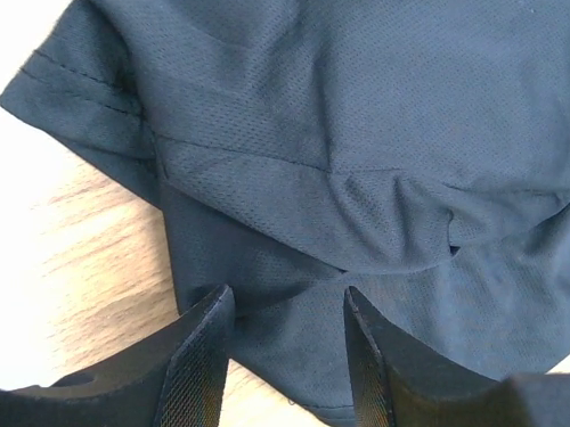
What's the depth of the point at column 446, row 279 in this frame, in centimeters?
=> ~20.3 cm
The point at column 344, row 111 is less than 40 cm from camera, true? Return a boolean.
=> true
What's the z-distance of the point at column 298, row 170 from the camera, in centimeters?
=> ~14.1 cm
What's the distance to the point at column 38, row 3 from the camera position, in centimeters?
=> ~12.4 cm
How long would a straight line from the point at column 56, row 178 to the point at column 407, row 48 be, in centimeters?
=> ~12.2 cm
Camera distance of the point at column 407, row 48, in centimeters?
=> ~15.8 cm
